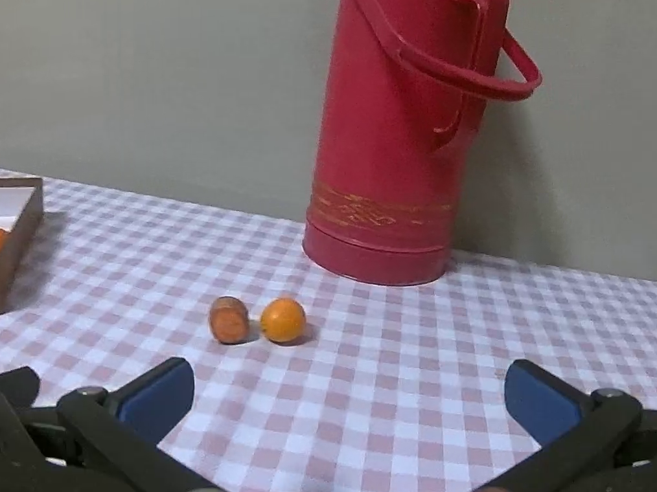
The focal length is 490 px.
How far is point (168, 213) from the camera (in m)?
0.54
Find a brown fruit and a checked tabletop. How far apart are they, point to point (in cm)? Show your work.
Brown fruit: at (228, 320), depth: about 32.2 cm
Checked tabletop: at (427, 360), depth: about 34.8 cm
Offset across the image: about 14.5 cm
Depth offset = 34.8 - 32.2 = 2.6 cm
Straight-line distance = sqrt(offset across the image^2 + depth offset^2) = sqrt(14.5^2 + 2.6^2) = 14.7 cm
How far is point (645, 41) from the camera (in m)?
0.47
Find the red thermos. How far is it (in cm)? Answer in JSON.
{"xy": [402, 101], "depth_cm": 38.9}
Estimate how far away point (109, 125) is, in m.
0.60
